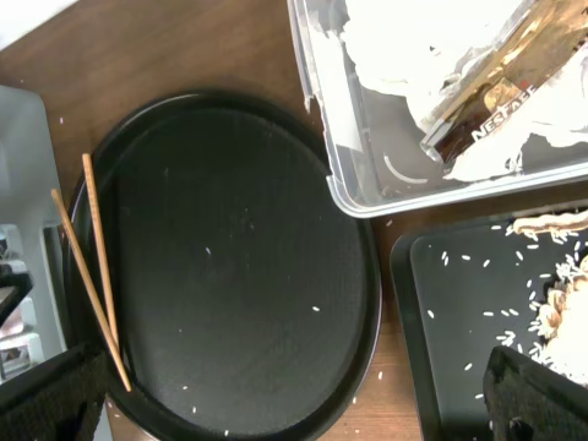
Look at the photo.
Operator: The gripper needs to line up with the shallow black tray near <458, 289>; what side-to-side move does that take?
A: left 12.7 cm B: right 12.7 cm
Robot: B
Operator: How far should I advance the hand so its fingertips are level with the shallow black tray near <458, 289>?
A: 18.5 cm B: 8.0 cm C: 12.2 cm D: 28.2 cm
Robot: A
